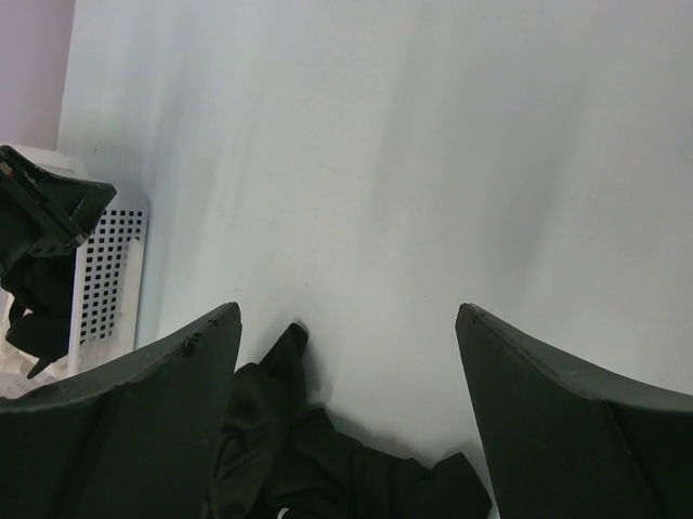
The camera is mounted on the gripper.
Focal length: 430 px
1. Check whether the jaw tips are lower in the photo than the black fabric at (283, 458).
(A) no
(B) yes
(A) no
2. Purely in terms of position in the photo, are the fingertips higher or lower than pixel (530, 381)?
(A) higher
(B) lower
(A) higher
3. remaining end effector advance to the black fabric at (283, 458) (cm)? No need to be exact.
2 centimetres
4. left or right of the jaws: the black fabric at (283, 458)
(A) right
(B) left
(B) left
